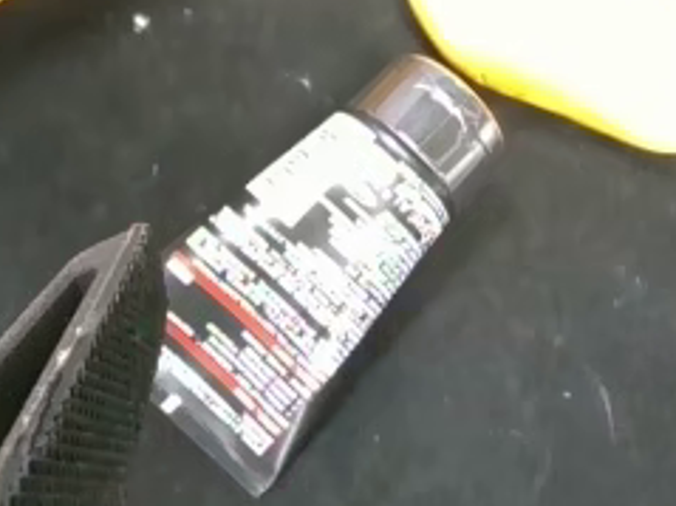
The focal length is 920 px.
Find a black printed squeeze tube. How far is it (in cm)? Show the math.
Position in the image: (289, 267)
Endpoints: (182, 425), (427, 61)
Size in pixels = sqrt((427 - 182)**2 + (425 - 61)**2) = 439 px
Actual size ~ 12.9 cm
Distance = focal length * actual size / size in pixels = 920 * 12.9 / 439 = 27.0 cm
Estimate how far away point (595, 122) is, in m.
0.31
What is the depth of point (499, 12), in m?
0.30
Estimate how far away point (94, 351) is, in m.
0.10
